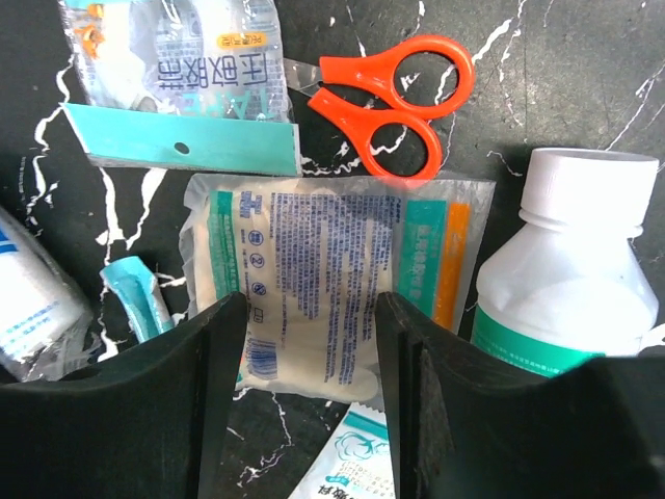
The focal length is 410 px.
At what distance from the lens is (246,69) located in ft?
0.399

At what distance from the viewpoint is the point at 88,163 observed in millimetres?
155

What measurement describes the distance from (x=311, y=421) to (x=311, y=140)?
0.395 feet

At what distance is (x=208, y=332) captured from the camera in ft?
0.334

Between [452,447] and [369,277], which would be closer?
[452,447]

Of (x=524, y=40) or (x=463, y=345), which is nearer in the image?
(x=463, y=345)

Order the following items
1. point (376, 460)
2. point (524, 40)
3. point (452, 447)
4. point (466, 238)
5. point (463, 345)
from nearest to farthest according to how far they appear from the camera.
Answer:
point (452, 447), point (463, 345), point (524, 40), point (466, 238), point (376, 460)

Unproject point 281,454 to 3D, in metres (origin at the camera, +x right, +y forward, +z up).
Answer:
(-0.024, 0.191, -0.094)

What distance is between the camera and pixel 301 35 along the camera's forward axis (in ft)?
0.419

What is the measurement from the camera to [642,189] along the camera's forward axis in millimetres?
97

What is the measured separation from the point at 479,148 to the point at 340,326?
0.077 metres

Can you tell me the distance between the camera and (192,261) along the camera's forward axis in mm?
151

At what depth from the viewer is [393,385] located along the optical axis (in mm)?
113

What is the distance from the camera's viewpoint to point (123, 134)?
132mm

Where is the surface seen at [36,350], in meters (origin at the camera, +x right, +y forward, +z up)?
(-0.113, 0.154, -0.037)

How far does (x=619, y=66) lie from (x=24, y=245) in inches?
8.47

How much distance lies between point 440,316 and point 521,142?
65mm

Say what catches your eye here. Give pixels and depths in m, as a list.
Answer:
- flat gauze packet [312, 281]: 0.140 m
- teal-edged packet [177, 94]: 0.126 m
- white bottle [566, 260]: 0.103 m
